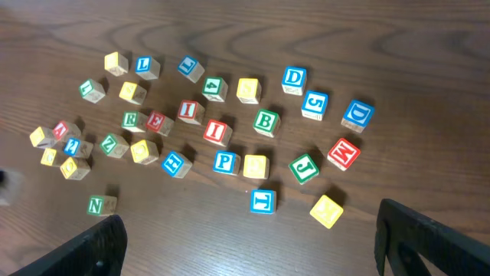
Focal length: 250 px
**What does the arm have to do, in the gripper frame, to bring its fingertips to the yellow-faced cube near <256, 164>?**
right 0.017 meters, down 0.107 meters, forward 0.227 meters

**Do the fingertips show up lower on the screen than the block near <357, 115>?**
yes

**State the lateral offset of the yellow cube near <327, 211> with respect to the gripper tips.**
right 0.104 meters

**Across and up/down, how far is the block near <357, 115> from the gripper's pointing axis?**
right 0.149 meters, down 0.038 meters

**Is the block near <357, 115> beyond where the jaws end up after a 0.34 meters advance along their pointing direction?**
no

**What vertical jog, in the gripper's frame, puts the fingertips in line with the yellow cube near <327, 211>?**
down 0.140 meters

